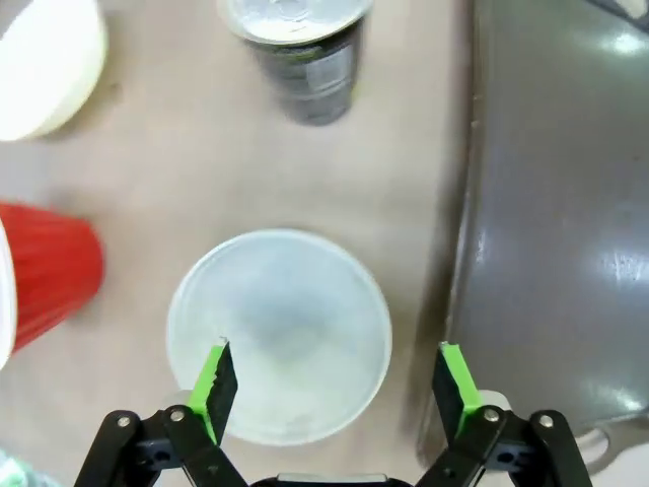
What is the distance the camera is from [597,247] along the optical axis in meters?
0.212

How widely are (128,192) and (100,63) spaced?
9.6cm

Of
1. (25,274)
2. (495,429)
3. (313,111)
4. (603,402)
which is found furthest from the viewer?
(603,402)

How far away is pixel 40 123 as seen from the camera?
0.168 m

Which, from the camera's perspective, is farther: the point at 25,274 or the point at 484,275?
the point at 484,275

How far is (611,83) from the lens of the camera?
201 millimetres

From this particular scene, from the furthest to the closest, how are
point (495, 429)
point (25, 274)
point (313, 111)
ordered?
point (313, 111)
point (25, 274)
point (495, 429)

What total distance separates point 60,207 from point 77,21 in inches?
5.29

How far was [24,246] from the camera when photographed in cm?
13.3

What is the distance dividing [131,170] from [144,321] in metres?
0.102

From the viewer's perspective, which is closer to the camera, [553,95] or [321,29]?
[321,29]

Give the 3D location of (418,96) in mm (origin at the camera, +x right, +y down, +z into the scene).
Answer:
(55, -96, 211)

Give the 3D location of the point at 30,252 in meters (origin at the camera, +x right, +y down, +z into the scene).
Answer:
(-0.146, 0.000, 0.138)

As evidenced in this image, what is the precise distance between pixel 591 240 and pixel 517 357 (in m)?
0.097

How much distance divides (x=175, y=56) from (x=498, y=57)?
0.711 ft

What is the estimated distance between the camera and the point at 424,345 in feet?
0.735

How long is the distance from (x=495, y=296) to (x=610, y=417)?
17.7 centimetres

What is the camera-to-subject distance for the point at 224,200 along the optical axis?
0.716 ft

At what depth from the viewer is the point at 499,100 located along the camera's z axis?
20.6cm

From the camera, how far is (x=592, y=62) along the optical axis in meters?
0.200

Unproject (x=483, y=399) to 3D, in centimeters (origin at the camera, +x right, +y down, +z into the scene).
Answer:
(4.6, 4.4, 9.7)

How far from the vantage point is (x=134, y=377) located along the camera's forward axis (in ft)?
0.755

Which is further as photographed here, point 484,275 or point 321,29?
point 484,275
